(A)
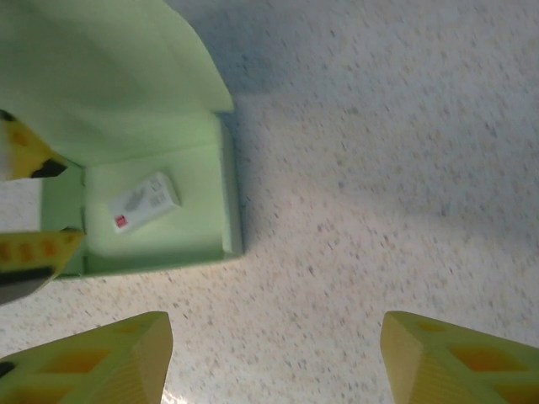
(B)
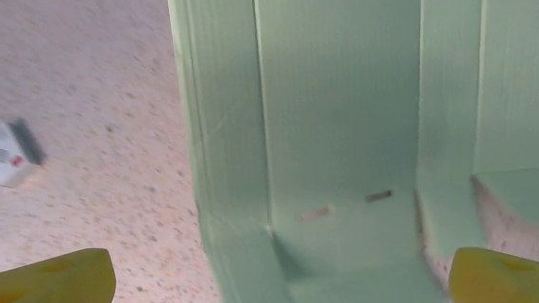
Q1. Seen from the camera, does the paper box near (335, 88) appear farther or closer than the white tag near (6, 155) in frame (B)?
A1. closer

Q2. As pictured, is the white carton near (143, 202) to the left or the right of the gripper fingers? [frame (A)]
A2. left

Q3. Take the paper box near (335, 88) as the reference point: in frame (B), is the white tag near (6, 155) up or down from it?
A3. down

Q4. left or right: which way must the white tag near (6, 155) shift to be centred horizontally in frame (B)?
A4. right

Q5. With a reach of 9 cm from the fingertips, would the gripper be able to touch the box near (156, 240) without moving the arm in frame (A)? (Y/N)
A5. N

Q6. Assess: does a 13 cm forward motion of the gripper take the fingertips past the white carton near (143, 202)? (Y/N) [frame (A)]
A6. N

